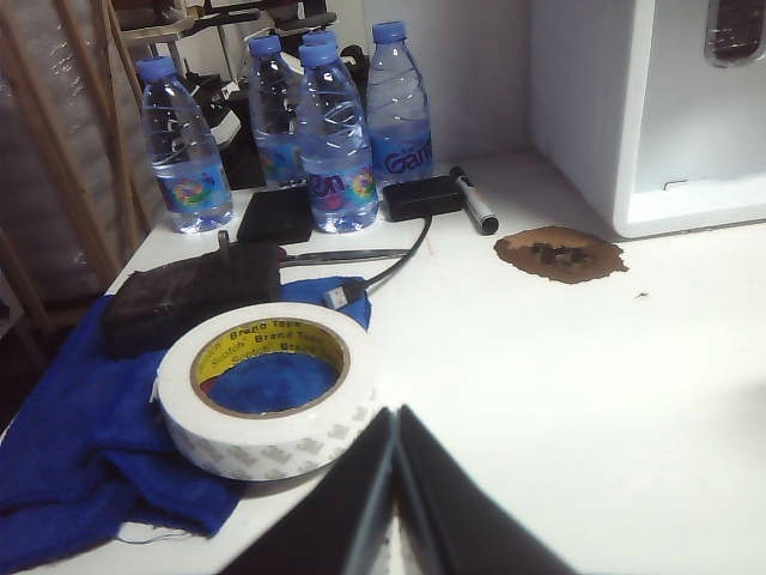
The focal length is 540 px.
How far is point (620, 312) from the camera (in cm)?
37.0
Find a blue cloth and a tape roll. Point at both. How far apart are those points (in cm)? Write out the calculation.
Blue cloth: at (91, 461), depth: about 29.1 cm
Tape roll: at (291, 442), depth: about 26.5 cm
Gap across the image: about 11.2 cm
Depth gap = 29.1 - 26.5 = 2.6 cm
Straight-line distance = sqrt(gap across the image^2 + depth gap^2) = sqrt(11.2^2 + 2.6^2) = 11.5 cm
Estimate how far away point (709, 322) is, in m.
0.350
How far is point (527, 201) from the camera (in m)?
0.524
